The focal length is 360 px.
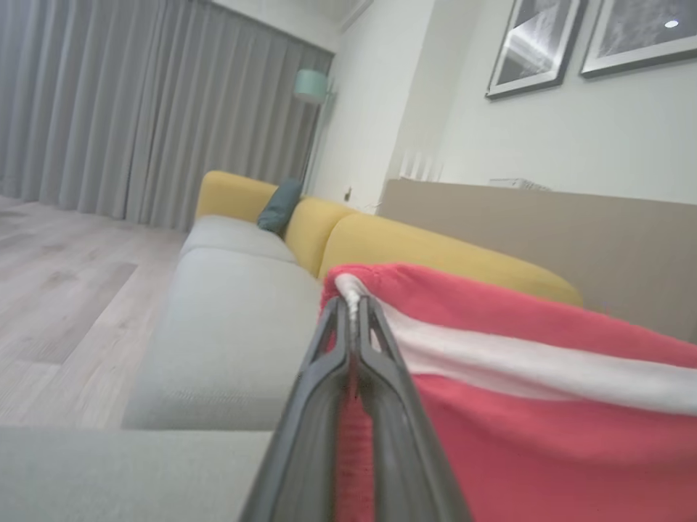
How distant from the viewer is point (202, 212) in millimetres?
2776

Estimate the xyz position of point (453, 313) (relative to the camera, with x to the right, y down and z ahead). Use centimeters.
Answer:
(3.5, 1.8, 11.7)

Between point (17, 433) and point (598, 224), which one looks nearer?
point (17, 433)

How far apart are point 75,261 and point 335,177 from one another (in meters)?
1.792

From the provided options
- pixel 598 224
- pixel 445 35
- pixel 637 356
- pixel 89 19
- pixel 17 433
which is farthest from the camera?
pixel 89 19

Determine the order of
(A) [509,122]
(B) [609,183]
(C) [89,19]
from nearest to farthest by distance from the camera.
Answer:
(B) [609,183], (A) [509,122], (C) [89,19]

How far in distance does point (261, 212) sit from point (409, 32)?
1479 millimetres

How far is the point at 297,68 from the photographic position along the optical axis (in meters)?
3.623

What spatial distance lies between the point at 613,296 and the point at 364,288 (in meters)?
0.913

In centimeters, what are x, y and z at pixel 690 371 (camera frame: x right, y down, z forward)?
(12.3, 4.0, 12.0)

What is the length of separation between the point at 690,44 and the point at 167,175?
11.985ft

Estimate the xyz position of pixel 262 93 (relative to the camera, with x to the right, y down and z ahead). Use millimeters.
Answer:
(-851, -1655, 3560)

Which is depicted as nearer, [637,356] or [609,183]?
[637,356]

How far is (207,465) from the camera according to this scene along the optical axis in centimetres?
39.3

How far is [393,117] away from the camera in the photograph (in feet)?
6.808

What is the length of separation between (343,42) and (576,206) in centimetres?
324.5

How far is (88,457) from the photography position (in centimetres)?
36.3

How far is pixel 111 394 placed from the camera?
0.991m

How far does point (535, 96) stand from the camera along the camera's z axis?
1484mm

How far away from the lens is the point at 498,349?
4.49 inches

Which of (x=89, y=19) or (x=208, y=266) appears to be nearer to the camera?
(x=208, y=266)

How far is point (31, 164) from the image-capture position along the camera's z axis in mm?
2988

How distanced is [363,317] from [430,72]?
7.184 feet
